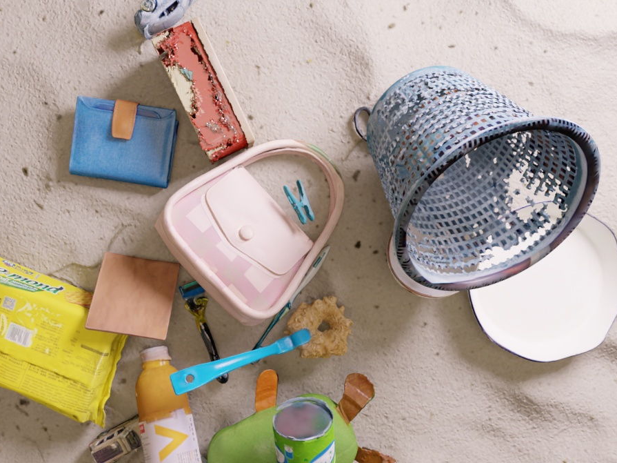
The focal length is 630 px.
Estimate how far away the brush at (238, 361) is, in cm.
77.4
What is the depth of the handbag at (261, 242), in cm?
81.2
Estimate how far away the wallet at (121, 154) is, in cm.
82.4
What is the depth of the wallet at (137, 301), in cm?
80.2
